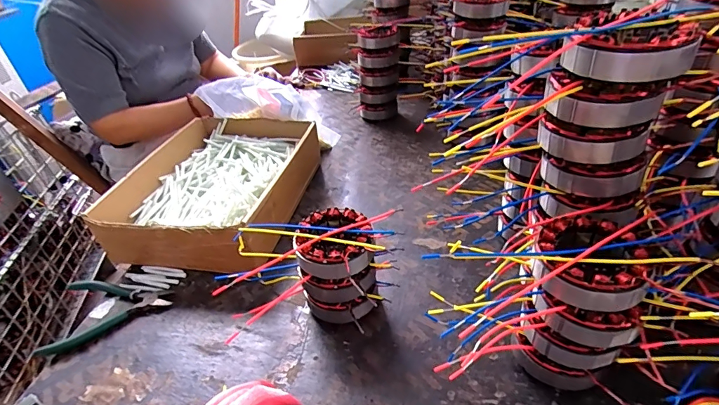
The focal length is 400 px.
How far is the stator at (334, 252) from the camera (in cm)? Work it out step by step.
Endpoints: (293, 241), (372, 241)
True size ≈ 8.7 cm
Apparent size = 372 - 293 = 79 px
Depth = focal length * true size / apparent size = 400 * 8.7 / 79 = 44.1 cm
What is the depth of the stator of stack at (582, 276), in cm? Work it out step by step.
Endpoints: (532, 267), (649, 267)
True size ≈ 9.9 cm
Apparent size = 649 - 532 = 117 px
Depth = focal length * true size / apparent size = 400 * 9.9 / 117 = 33.8 cm
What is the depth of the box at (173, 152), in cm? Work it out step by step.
Endpoints: (84, 212), (291, 218)
True size ≈ 34.6 cm
Apparent size = sqrt((291 - 84)^2 + (218 - 212)^2) = 207 px
Depth = focal length * true size / apparent size = 400 * 34.6 / 207 = 66.9 cm
